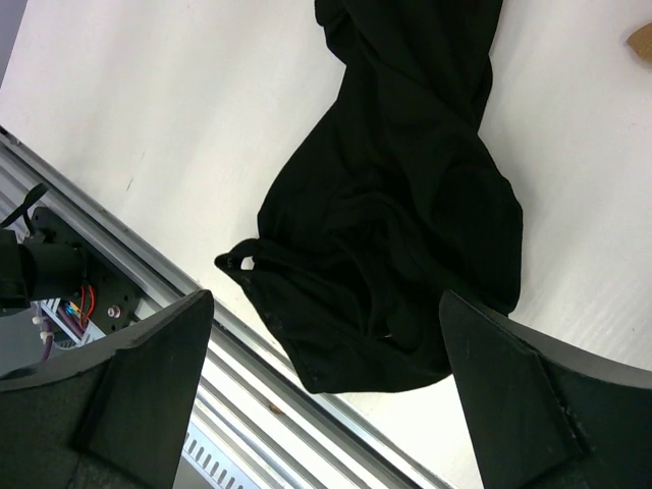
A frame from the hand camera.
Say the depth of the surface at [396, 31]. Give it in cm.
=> Depth: 25.8 centimetres.
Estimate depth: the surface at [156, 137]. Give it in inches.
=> The camera is 16.7 inches from the surface at [156, 137].
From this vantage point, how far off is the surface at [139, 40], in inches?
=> The surface at [139, 40] sits about 17.1 inches away.
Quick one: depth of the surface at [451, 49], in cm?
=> Approximately 26.6 centimetres.
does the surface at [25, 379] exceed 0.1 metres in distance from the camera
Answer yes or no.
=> no
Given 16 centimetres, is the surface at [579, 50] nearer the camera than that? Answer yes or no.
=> no
